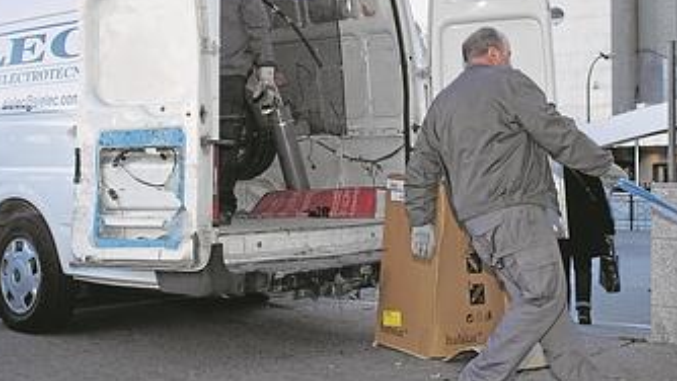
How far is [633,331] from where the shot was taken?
21.4 feet

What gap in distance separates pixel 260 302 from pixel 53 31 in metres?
2.81

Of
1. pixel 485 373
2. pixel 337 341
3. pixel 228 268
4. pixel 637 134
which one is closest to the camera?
pixel 485 373

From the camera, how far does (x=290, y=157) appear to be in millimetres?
7241

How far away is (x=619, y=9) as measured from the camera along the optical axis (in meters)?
47.8

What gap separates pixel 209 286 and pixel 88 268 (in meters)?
0.98

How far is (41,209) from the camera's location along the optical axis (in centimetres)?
635

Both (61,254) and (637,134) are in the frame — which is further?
(637,134)

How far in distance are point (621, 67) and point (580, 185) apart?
4374 centimetres

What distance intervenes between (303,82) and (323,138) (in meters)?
0.48

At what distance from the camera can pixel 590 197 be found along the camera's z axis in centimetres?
655

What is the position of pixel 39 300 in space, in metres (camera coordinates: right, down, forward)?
(-1.86, 0.69, 6.40)

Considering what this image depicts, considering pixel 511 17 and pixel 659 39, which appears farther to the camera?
pixel 659 39

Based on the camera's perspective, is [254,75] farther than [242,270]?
Yes

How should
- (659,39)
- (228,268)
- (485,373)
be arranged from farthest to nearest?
(659,39) → (228,268) → (485,373)

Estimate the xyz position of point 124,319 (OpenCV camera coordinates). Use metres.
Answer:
(-1.56, 0.94, 7.43)

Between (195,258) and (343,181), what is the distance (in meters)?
2.39

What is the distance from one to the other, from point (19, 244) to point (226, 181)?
135 centimetres

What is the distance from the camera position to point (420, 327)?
5664 mm

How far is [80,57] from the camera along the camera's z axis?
587 centimetres

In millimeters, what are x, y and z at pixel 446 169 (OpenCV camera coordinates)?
(508, -99, 4597)

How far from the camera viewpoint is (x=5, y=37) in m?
6.92

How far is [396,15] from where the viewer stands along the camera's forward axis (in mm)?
7067
